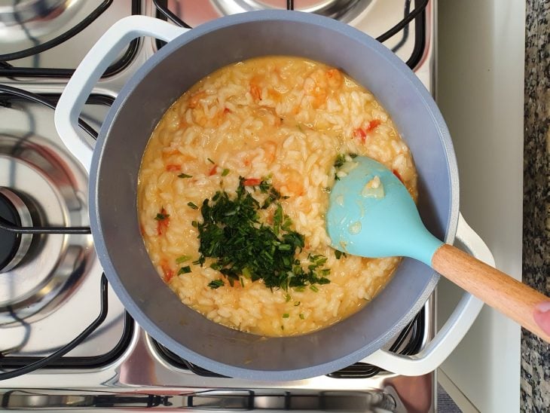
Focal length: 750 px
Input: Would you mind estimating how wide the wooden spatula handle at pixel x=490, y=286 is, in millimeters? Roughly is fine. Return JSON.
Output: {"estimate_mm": 20}
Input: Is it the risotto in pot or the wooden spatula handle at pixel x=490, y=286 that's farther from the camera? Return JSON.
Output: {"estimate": "risotto in pot"}
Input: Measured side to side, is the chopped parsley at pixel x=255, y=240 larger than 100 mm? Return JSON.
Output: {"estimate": false}
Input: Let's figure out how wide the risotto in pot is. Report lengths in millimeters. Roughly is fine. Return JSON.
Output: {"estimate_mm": 209}
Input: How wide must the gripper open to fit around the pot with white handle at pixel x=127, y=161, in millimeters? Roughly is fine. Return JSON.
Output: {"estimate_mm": 263}
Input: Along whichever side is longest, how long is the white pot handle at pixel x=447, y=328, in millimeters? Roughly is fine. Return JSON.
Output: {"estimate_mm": 104}
